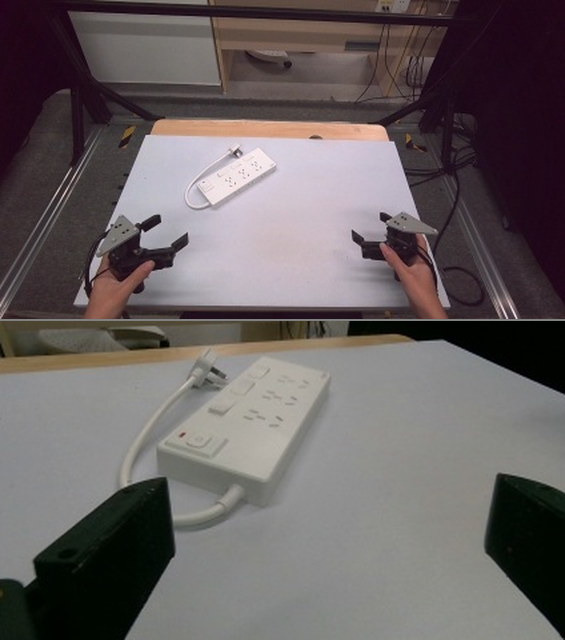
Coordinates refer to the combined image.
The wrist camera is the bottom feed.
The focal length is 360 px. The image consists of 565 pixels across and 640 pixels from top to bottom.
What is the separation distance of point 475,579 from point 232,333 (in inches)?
87.02

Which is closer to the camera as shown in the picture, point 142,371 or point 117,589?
point 117,589

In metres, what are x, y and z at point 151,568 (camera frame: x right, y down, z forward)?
(-0.031, 0.021, 0.086)

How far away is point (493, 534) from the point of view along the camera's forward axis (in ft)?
0.304

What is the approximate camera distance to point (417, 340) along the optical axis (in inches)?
49.28

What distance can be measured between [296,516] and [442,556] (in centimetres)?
10.4

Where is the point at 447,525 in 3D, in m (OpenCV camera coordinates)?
(0.124, 0.034, 0.267)

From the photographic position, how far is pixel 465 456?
34.8 cm

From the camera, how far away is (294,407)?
1.073 feet

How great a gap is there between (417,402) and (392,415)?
59 mm

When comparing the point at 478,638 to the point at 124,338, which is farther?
the point at 124,338

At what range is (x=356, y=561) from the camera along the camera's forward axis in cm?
22.9

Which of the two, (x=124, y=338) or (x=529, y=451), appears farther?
(x=124, y=338)

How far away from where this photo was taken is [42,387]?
0.345 metres

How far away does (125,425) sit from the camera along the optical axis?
0.314 m

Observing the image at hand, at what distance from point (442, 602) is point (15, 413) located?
1.184 ft

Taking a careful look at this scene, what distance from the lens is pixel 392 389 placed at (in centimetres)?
45.4
